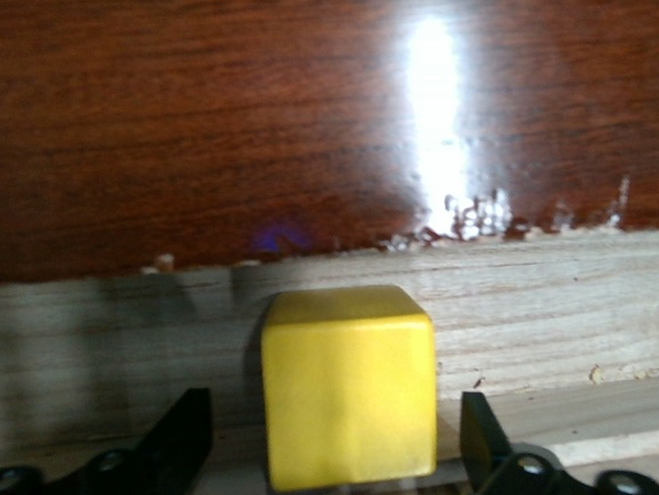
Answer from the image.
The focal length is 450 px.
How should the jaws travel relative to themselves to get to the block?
0.004 meters to the right, 0.032 meters up, 0.032 meters back
